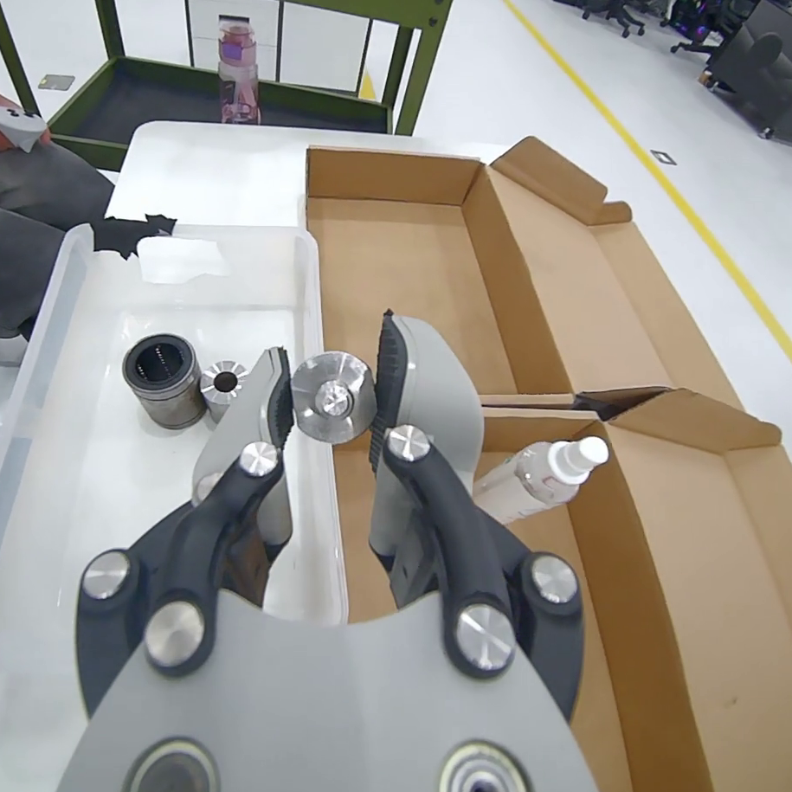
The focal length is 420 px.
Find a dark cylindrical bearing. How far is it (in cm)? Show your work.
Position in the image: (160, 365)
Opposite edges: (152, 335), (175, 429)
Size in pixels = sqrt((175 - 152)**2 + (429 - 335)**2) = 97 px
True size ~ 7.8 cm
Distance = focal length * true size / size in pixels = 420 * 7.8 / 97 = 33.8 cm
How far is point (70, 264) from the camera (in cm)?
31.4
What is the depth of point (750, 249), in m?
1.718
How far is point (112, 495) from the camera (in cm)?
31.8
